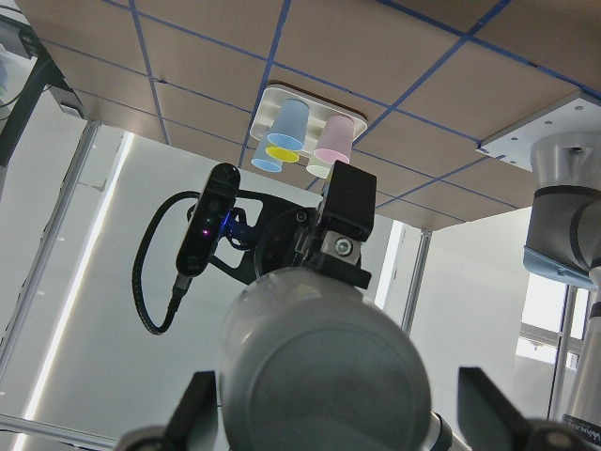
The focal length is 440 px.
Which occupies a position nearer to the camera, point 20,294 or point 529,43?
point 529,43

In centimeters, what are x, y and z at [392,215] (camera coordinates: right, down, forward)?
(30.8, -3.4, 150.3)

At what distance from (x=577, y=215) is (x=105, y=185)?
2.31m

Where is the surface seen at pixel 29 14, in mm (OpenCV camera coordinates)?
(-522, -404, 828)

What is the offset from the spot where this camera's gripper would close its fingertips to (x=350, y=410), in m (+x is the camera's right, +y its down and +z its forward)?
(0.002, -0.006, -0.037)

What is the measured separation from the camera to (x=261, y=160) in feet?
3.44

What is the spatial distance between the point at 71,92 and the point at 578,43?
1176mm

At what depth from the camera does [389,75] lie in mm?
710

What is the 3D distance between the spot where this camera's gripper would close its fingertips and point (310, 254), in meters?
0.07

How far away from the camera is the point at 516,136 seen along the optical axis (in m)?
0.77

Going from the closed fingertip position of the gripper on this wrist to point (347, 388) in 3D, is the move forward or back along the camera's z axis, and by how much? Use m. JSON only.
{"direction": "back", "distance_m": 0.037}

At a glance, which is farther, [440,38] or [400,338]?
[440,38]

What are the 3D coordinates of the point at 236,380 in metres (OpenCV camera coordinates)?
(-0.018, 0.042, 0.120)

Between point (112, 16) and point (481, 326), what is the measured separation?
263.2 cm

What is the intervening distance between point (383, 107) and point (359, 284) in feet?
2.30

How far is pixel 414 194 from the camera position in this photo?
123.6cm

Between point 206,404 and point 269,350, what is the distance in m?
0.03

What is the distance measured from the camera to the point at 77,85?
3.659ft

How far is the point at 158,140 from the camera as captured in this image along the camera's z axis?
4.563ft

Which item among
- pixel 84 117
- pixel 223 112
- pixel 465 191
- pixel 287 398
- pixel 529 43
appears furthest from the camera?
pixel 84 117

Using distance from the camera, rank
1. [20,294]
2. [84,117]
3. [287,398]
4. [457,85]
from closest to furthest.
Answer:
[287,398] → [457,85] → [20,294] → [84,117]

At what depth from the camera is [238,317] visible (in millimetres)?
158

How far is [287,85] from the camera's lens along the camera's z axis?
0.83m

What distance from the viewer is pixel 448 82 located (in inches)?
26.96

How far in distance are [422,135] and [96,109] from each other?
93.3 cm

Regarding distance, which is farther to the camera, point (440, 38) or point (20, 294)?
point (20, 294)

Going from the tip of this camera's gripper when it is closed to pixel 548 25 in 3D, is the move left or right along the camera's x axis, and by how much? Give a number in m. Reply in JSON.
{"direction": "right", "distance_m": 0.284}
